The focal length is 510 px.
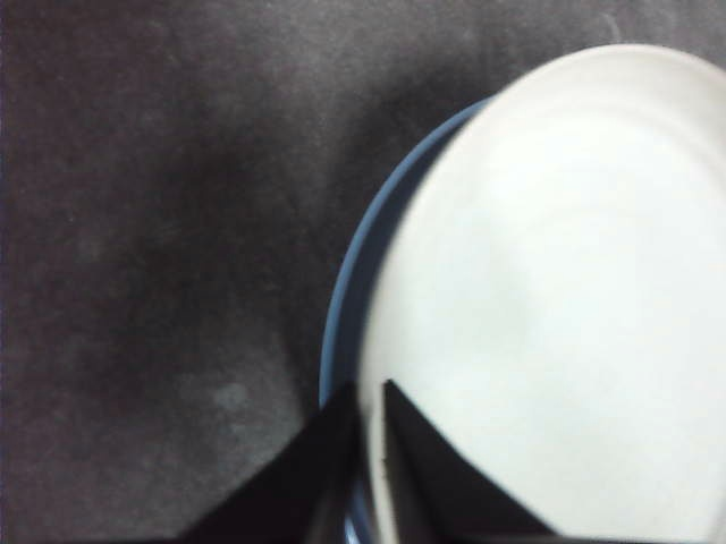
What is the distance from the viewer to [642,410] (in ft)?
0.601

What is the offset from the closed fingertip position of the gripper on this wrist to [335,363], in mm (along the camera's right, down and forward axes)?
(-11, -4, 23)

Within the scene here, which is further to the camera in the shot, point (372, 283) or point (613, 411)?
point (613, 411)

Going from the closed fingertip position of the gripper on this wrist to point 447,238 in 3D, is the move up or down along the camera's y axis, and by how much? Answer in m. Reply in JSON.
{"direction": "up", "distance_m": 0.039}

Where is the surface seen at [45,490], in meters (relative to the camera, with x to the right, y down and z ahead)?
(-0.086, 0.058, 0.136)

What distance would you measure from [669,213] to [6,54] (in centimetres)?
21.9

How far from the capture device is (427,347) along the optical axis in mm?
141

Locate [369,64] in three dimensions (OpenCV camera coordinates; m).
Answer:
(-0.001, -0.073, 0.181)

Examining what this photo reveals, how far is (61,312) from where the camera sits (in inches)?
5.58

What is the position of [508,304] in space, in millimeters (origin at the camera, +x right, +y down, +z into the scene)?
(41, 10, 156)

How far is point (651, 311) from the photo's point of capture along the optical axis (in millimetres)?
186

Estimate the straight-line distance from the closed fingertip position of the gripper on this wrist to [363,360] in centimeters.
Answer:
1.3

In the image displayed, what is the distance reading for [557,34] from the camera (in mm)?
213

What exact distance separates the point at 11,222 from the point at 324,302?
0.294 ft

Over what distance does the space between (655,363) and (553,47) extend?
0.131 metres

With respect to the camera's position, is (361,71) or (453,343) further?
(361,71)

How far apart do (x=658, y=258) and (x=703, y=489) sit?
90 mm

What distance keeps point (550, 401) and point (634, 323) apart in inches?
1.84

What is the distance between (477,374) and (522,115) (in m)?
0.075

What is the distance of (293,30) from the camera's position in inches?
6.79

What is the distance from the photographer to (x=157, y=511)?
0.145 metres

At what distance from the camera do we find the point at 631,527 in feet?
0.578

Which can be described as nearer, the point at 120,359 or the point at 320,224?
the point at 120,359

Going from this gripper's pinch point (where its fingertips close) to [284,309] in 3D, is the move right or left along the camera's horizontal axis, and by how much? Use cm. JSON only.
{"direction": "left", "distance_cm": 2.9}

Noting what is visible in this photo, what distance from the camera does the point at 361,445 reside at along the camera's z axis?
11.2 centimetres
